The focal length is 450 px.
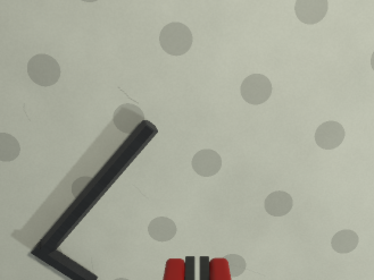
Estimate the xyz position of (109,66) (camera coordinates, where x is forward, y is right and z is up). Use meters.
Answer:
(0.171, -0.028, 0.027)

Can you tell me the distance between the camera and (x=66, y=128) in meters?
0.18

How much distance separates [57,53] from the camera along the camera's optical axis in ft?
0.56

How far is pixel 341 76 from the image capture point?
17.1cm

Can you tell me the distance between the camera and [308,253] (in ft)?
0.64

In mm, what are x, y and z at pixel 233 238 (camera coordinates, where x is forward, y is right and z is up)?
(194, 20, -43)

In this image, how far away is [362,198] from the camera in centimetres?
18.7

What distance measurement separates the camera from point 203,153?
0.18 metres

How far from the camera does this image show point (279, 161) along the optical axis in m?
0.18

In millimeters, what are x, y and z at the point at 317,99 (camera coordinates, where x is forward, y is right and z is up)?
(174, 51, 16)

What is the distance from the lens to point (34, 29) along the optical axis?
0.17 metres

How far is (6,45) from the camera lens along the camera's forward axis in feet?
0.55
